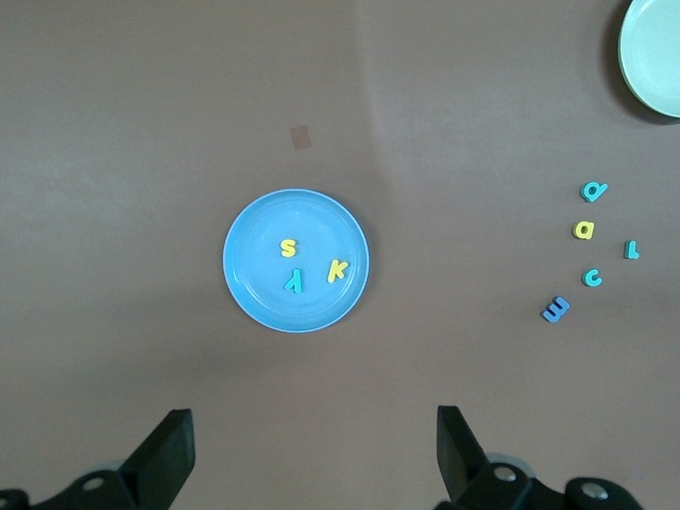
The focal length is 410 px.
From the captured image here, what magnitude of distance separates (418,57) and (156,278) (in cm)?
47.3

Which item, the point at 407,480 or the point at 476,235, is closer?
the point at 476,235

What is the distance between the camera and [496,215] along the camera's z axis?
58.1 cm

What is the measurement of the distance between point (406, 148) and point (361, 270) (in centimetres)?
17.9

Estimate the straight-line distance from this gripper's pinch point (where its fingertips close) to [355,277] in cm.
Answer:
41.6

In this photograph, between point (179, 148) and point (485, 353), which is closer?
point (179, 148)

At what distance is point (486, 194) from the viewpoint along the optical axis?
0.577m

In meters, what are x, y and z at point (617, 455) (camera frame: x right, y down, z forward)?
(0.428, 0.305, 0.636)

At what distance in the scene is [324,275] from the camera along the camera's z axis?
0.582 m

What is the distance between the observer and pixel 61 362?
1.959 ft

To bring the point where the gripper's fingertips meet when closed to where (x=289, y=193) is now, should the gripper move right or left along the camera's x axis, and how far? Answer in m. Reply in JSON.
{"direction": "left", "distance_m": 0.062}

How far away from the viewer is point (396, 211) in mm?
578

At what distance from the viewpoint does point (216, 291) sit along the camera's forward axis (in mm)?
587

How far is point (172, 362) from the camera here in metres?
0.600

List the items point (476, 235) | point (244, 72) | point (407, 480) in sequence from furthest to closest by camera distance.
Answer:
point (407, 480)
point (476, 235)
point (244, 72)

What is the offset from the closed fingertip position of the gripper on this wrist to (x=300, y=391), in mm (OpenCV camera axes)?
(-54, 134, 446)

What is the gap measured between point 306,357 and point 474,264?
0.913 feet

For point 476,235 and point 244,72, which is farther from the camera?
point 476,235

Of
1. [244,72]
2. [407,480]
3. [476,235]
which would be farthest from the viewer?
[407,480]

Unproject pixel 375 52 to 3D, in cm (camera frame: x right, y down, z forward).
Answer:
(4.3, -27.7, 54.7)

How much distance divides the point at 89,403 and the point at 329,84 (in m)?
0.577

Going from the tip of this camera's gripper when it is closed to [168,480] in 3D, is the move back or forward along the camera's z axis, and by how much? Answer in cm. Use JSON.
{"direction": "back", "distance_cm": 3.6}

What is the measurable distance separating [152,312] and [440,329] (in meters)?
0.418

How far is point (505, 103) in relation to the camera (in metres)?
0.560

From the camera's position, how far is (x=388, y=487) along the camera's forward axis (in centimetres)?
63.7

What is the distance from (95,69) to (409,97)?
1.382ft

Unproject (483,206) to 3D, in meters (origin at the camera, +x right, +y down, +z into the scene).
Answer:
(0.198, -0.075, 0.579)
